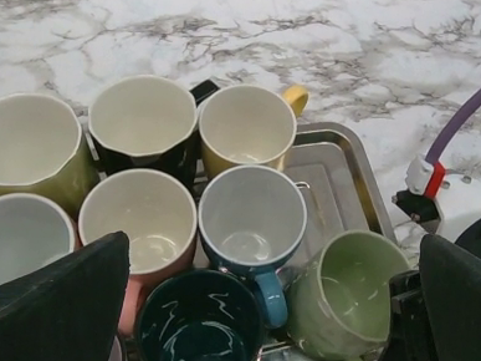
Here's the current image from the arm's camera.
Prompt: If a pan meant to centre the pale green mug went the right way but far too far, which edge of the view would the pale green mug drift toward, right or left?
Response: left

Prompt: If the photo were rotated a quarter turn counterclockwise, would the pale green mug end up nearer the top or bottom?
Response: top

